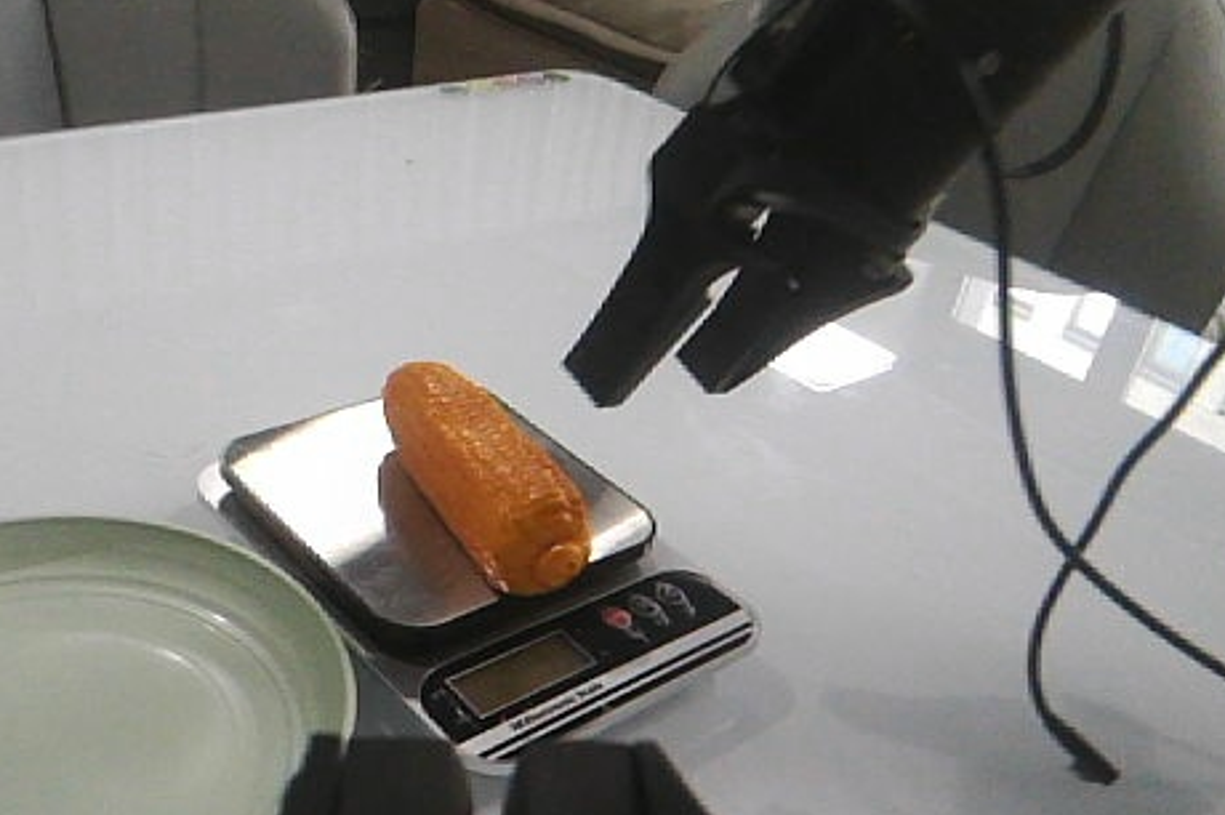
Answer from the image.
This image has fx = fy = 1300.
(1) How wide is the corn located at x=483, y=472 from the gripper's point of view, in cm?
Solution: 4.5 cm
